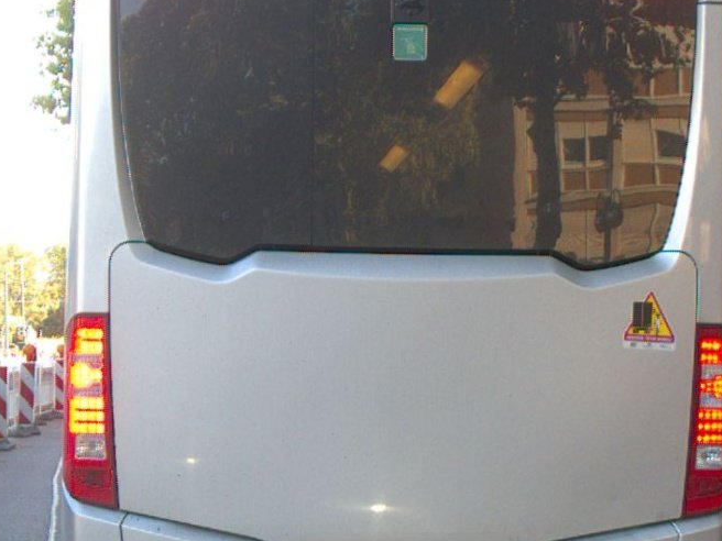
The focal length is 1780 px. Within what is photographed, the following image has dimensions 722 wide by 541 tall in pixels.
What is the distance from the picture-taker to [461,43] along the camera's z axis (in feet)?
21.6

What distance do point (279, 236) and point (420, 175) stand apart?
0.56m

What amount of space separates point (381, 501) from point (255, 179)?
1.20 meters

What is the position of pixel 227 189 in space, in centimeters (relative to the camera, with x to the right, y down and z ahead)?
(-49, -28, 646)

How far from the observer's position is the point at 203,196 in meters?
6.43

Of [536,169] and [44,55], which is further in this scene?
[44,55]

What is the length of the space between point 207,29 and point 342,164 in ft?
2.23

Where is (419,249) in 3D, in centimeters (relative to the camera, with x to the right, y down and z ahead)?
(21, -7, 652)

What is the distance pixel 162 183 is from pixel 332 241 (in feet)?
2.16

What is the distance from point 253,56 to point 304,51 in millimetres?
184

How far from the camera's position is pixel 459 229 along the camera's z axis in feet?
21.4

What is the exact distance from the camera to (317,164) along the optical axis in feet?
21.4

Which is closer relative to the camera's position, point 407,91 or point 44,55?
point 407,91

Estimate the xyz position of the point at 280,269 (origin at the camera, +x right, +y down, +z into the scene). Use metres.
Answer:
(-0.30, 0.00, 6.46)

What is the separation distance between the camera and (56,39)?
42589 mm

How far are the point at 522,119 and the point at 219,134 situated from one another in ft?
3.63

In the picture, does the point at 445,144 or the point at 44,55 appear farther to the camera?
the point at 44,55

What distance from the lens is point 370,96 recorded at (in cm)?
657

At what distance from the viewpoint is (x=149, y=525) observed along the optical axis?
6.37 m

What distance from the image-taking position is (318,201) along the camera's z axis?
21.2 ft

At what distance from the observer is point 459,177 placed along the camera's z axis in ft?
21.4
